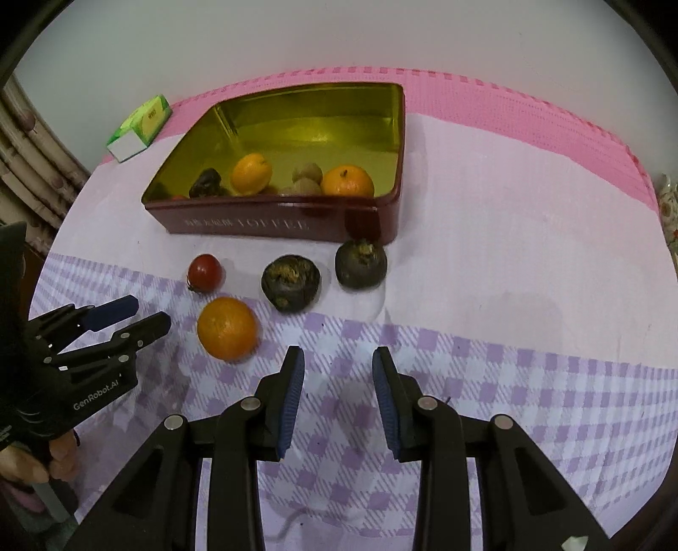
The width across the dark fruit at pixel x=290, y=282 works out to 3.7 cm.
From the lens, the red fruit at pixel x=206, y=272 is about 17.8 cm away.
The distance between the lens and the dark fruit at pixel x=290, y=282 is 16.1 cm.
